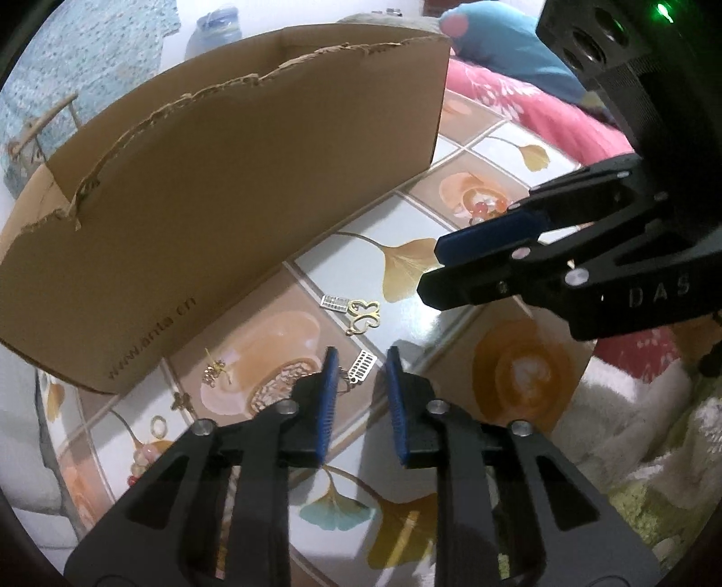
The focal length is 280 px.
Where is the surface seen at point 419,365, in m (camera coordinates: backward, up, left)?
(-0.131, -0.037, -0.027)

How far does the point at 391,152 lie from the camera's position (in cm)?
17.1

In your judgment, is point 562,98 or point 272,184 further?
point 562,98

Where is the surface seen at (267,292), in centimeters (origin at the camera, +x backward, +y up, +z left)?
(-15.3, -0.2, 5.5)

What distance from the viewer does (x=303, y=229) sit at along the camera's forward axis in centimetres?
16.3

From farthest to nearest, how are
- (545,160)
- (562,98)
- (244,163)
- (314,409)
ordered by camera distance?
1. (562,98)
2. (545,160)
3. (244,163)
4. (314,409)

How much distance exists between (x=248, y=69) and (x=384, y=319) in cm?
31.5

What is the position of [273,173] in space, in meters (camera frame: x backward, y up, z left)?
(-0.125, 0.058, 0.045)

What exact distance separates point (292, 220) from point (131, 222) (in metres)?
0.090

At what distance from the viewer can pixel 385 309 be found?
0.484 feet

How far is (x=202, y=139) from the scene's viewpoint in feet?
0.290

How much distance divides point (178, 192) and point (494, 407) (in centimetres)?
17.7

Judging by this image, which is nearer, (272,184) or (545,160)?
(272,184)

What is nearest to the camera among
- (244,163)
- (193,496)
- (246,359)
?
(193,496)

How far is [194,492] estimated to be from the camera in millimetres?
42

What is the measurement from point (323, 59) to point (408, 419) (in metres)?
0.149

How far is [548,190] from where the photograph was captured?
0.357 ft

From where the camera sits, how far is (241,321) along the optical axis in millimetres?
143

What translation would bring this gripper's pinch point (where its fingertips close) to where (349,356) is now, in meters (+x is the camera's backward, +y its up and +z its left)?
(-0.004, 0.002, 0.007)

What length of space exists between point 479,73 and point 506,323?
1.450ft

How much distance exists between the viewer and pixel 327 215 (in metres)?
0.170

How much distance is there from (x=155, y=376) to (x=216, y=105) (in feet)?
0.480

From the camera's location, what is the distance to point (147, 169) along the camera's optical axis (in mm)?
77

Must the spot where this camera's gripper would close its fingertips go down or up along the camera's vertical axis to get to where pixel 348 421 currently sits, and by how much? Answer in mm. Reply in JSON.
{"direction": "down", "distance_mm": 25}

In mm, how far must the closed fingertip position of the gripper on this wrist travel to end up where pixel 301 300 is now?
49

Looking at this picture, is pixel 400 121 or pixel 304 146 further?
pixel 400 121

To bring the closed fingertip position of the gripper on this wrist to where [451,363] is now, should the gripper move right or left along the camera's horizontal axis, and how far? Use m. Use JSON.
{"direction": "right", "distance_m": 0.044}
